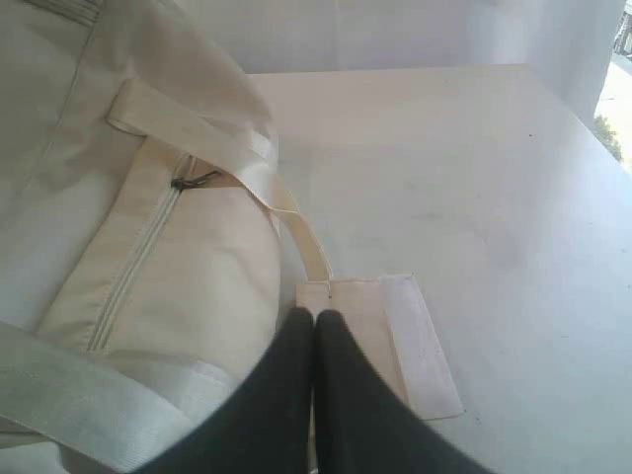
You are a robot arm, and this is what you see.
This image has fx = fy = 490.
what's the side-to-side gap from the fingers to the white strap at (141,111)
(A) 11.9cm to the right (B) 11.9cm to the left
B
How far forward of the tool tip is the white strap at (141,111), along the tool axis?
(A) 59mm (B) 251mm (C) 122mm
B
